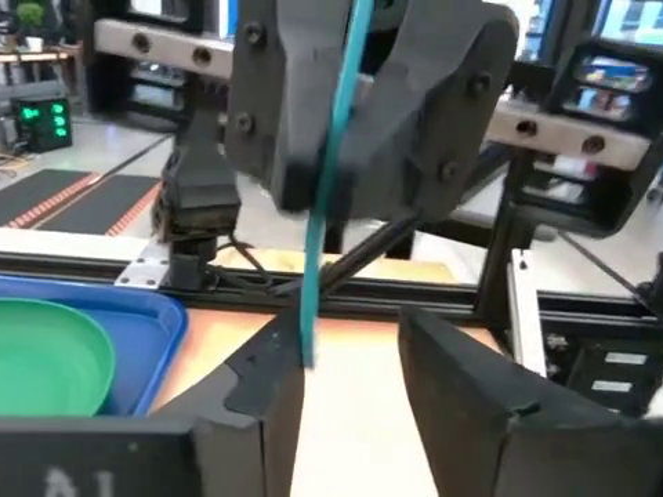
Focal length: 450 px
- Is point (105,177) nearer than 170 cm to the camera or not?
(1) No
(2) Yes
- (1) No
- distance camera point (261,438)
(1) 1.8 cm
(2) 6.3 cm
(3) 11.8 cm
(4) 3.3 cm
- (2) 6.3 cm
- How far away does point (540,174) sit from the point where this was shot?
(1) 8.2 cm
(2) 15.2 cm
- (2) 15.2 cm
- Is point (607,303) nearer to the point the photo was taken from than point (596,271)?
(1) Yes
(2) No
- (1) Yes
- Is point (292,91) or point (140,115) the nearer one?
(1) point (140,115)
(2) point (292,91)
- (2) point (292,91)
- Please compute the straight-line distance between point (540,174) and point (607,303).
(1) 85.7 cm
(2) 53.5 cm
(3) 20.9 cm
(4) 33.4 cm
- (2) 53.5 cm
